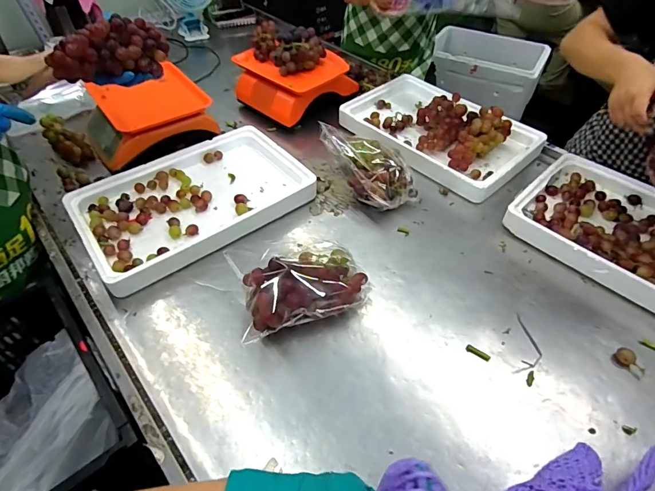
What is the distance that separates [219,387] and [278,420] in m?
0.11

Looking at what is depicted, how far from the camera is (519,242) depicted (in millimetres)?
874

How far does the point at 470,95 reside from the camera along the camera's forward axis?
6.980 feet

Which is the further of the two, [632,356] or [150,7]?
[150,7]

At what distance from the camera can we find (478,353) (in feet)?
2.24

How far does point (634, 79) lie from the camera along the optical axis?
0.74m

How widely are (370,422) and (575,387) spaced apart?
341 mm

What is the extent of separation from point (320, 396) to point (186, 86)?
2.861 feet

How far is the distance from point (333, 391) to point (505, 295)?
390 millimetres

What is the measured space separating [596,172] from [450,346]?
670 mm

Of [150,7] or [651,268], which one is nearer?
[651,268]

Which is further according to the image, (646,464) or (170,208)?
(170,208)

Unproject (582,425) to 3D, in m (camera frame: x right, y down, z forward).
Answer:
(0.387, 0.273, 0.609)

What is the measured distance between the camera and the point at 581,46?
864mm

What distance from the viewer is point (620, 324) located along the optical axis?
72.8cm

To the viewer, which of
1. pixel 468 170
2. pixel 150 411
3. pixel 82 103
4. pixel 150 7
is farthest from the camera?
pixel 150 7

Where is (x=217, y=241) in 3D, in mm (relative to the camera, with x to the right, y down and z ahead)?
(-225, -8, 824)

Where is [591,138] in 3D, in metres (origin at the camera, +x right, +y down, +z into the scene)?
(0.686, -0.277, 1.043)

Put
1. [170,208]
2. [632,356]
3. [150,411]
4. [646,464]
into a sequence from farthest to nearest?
1. [170,208]
2. [632,356]
3. [150,411]
4. [646,464]

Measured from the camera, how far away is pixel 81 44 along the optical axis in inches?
27.59

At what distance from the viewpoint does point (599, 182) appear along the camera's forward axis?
3.285 ft

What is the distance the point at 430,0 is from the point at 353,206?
0.56 metres

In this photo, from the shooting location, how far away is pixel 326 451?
58.0cm
